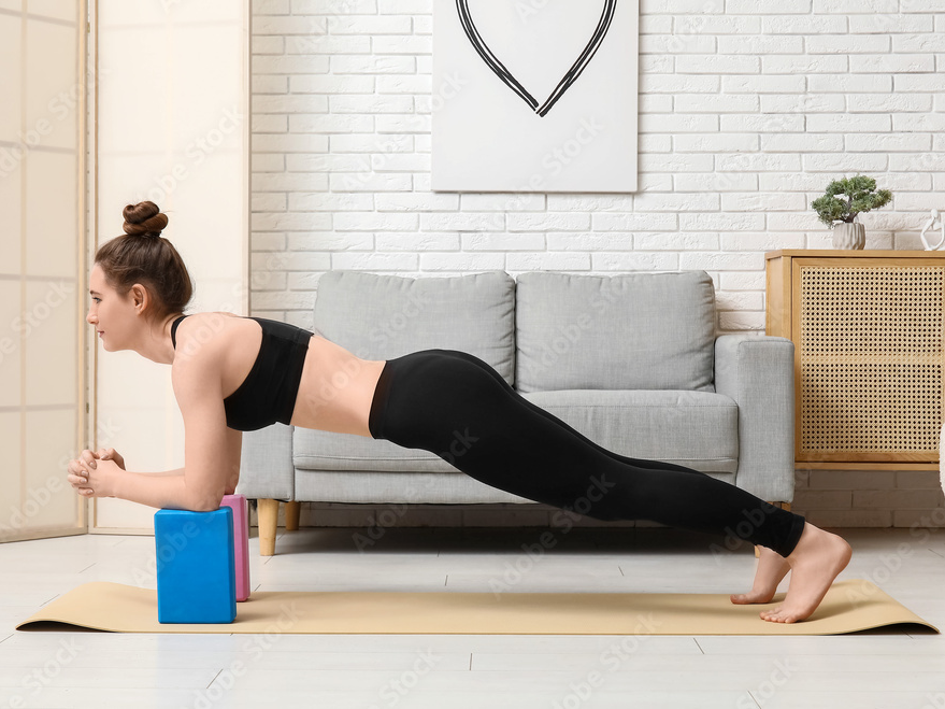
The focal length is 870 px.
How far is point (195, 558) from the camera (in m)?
1.867
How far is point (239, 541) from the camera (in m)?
2.082
